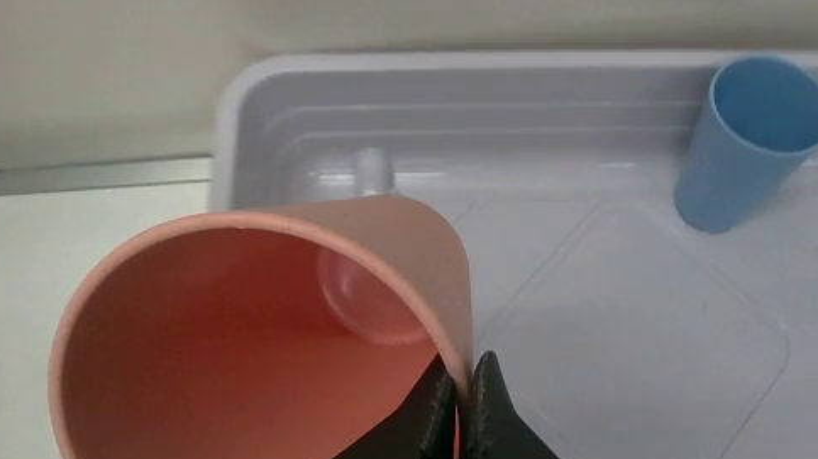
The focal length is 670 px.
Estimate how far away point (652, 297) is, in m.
0.537
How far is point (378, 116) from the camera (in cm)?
50.8
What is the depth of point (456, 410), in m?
0.106
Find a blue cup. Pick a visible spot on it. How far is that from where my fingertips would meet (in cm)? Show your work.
Where the fingertips would meet: pixel (465, 361), depth ≈ 14.9 cm
Blue cup: pixel (766, 116), depth ≈ 49.4 cm
Forward = object depth - fingertip depth = 49.4 - 14.9 = 34.5 cm
Right of the fingertips ≈ 21.0 cm
Down from the fingertips ≈ -14.4 cm
Total distance = √(forward² + right² + down²) = √(34.5² + 21.0² + (-14.4)²) = 42.9 cm
